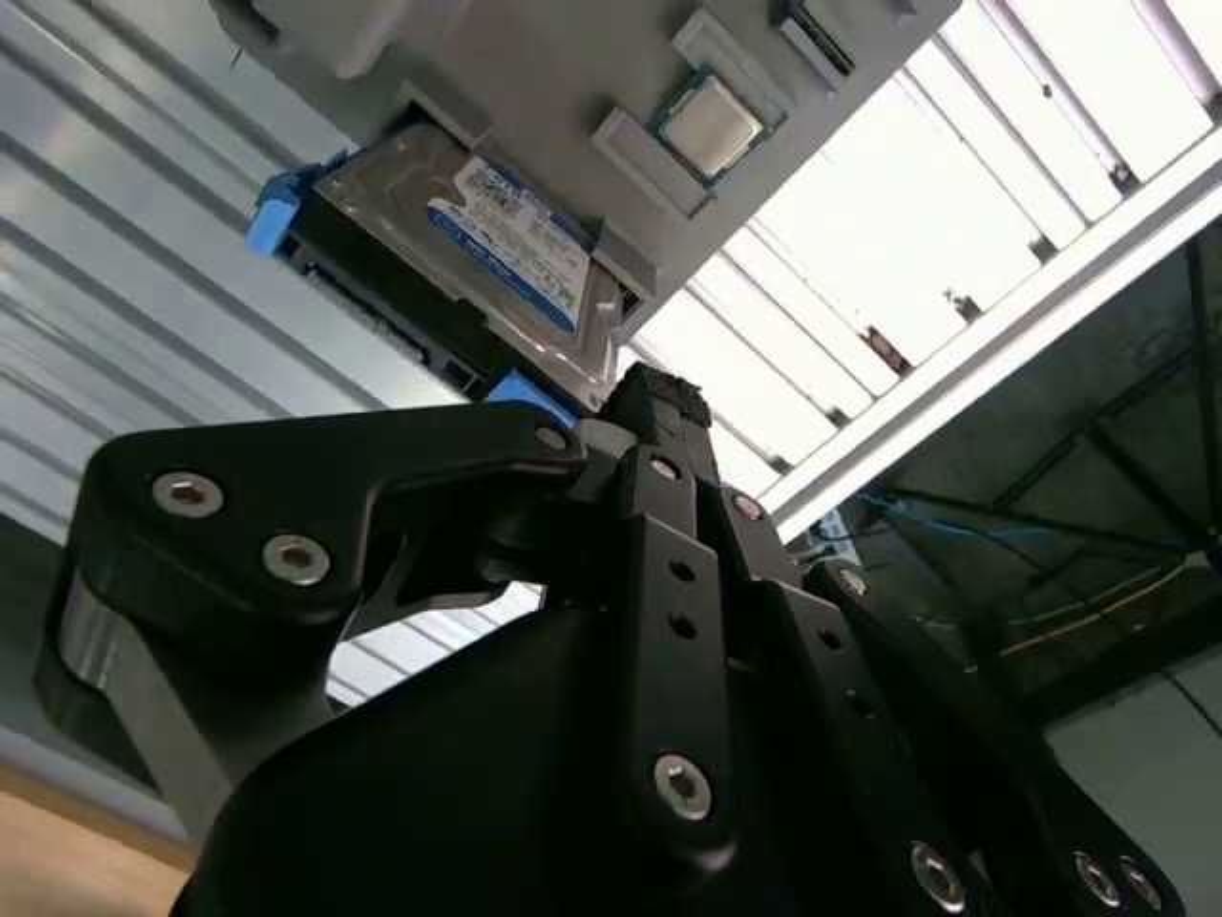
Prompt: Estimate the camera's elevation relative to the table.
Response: 34.7 cm

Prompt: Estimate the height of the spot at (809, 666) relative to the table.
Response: 28.3 cm

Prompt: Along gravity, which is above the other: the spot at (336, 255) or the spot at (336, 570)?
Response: the spot at (336, 570)

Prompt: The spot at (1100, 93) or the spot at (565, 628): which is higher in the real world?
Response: the spot at (565, 628)

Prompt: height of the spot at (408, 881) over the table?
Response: 31.6 cm

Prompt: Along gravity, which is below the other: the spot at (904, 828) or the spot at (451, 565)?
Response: the spot at (451, 565)

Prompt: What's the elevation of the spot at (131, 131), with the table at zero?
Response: 0.0 cm

